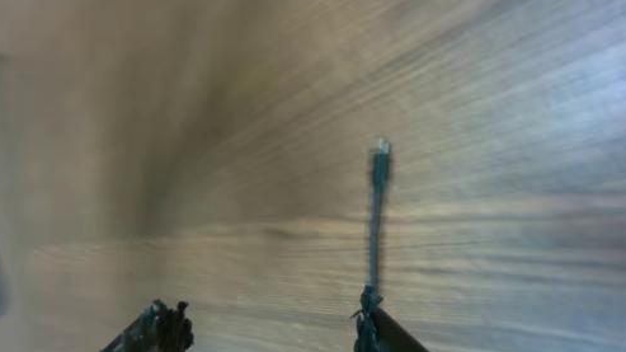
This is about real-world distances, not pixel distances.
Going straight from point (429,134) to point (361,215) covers 7.1 cm.
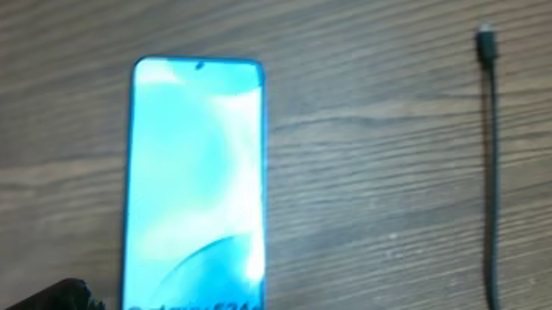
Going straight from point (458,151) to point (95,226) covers 22.2 cm.
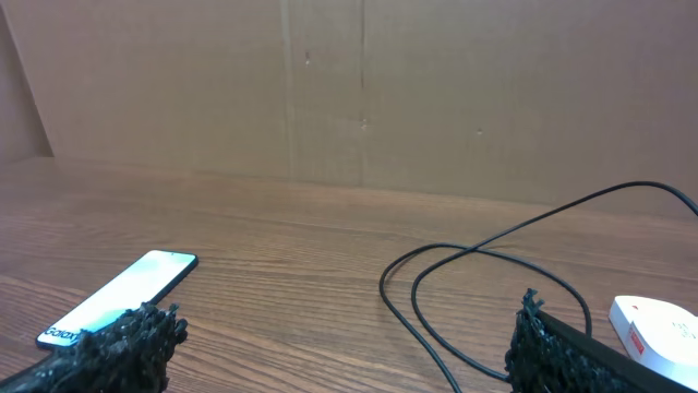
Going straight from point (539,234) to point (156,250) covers 52.4 cm.
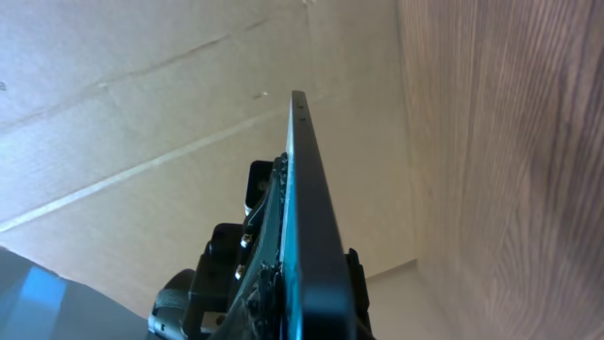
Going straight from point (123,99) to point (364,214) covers 54.5 cm.
